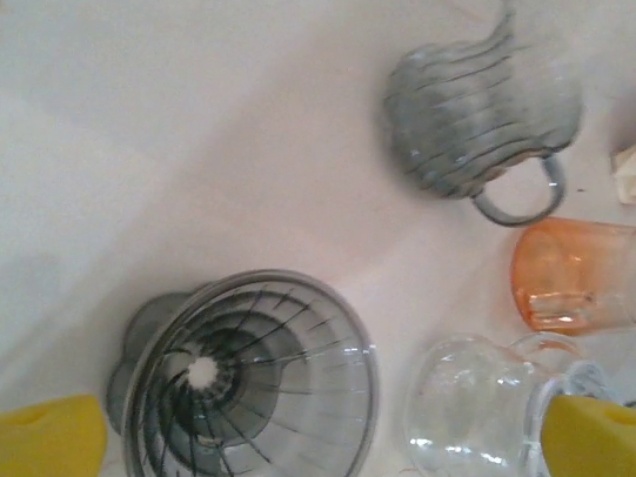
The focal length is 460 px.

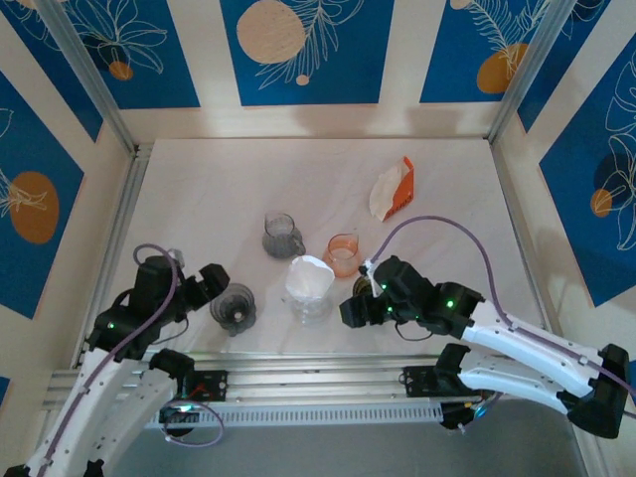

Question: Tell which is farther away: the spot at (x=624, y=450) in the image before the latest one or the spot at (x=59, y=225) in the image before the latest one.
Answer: the spot at (x=59, y=225) in the image before the latest one

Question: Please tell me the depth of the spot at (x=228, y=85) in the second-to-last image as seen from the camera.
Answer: about 26.0 cm

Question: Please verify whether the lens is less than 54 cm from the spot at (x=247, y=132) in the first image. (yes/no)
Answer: yes

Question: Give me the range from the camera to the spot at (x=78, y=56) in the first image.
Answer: about 22.0 cm

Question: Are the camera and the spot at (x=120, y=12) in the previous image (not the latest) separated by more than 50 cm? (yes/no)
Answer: no

